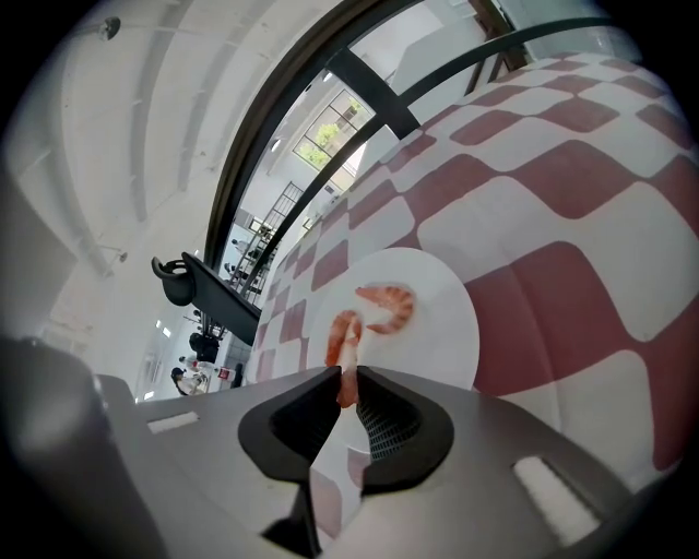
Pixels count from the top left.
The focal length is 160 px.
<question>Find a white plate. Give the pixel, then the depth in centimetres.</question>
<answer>(443,326), 8.3 centimetres</answer>
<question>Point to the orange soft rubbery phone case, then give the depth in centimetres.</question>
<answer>There isn't an orange soft rubbery phone case in this view.</answer>
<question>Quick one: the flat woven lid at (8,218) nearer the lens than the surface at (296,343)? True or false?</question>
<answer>I don't see a flat woven lid.</answer>
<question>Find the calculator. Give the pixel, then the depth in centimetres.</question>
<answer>I don't see a calculator.</answer>
